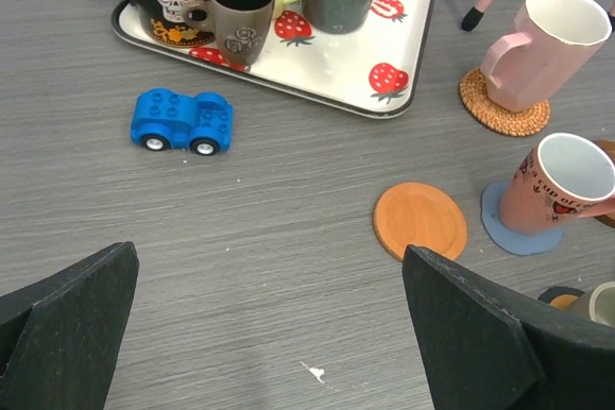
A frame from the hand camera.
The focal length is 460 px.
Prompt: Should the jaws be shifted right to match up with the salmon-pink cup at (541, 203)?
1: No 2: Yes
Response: 2

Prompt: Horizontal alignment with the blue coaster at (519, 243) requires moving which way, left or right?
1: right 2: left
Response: 1

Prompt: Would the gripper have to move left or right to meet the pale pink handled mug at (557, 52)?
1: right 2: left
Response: 1

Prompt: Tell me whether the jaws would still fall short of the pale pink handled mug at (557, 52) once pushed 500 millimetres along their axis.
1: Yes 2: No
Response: 2

